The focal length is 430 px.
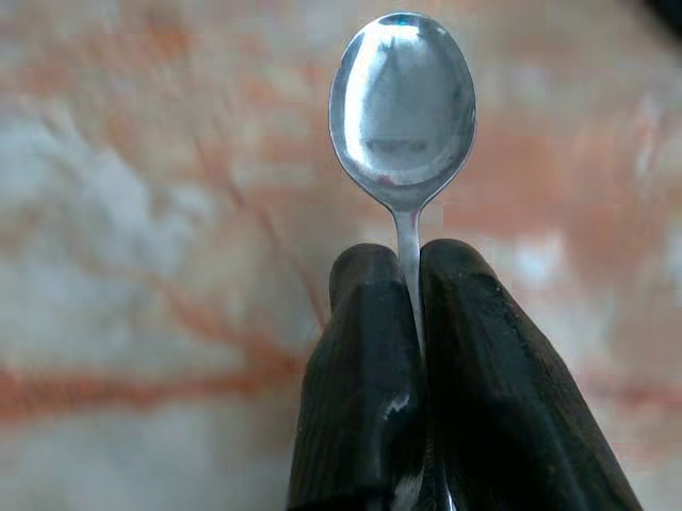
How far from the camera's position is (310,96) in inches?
8.46

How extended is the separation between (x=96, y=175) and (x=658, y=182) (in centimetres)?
23.7

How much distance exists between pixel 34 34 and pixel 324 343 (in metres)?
0.285

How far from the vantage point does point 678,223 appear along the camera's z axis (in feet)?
0.553

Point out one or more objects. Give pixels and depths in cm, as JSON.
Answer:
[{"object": "shiny metal spoon", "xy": [404, 100], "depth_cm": 11.6}]

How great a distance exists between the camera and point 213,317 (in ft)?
0.446

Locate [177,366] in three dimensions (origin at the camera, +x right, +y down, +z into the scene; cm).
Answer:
(-4.8, 3.4, 12.5)

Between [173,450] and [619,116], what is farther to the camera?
[619,116]

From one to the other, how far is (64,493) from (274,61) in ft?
0.695

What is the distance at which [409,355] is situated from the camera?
0.061m

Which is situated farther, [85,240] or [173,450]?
[85,240]

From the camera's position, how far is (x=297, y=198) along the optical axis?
0.560 ft

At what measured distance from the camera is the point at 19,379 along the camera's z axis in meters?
0.121

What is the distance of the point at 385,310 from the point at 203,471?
75 millimetres

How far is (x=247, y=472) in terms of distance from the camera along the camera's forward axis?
10.8cm

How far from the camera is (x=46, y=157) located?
0.181 meters

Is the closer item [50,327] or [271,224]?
[50,327]

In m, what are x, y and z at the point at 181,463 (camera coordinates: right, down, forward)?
(-0.041, 0.055, 0.109)
